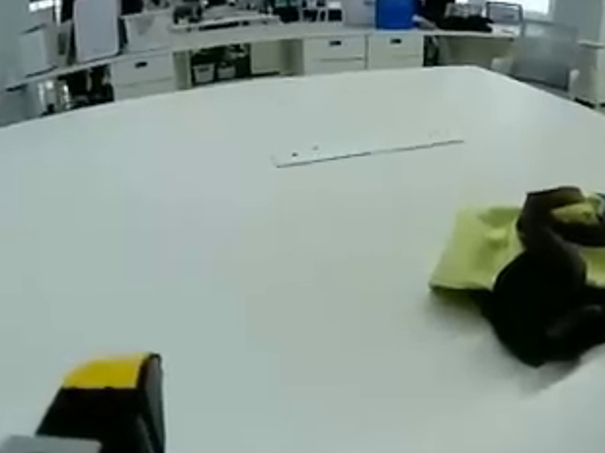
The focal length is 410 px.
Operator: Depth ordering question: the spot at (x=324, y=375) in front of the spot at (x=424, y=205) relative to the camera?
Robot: yes
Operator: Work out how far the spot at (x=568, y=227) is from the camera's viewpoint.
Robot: about 10.4 inches
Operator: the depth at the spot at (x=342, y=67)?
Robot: about 92.3 inches
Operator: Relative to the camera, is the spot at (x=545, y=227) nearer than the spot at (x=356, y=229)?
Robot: yes
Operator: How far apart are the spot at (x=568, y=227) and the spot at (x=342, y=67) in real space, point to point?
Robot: about 90.2 inches
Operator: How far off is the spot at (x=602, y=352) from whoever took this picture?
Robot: about 9.1 inches
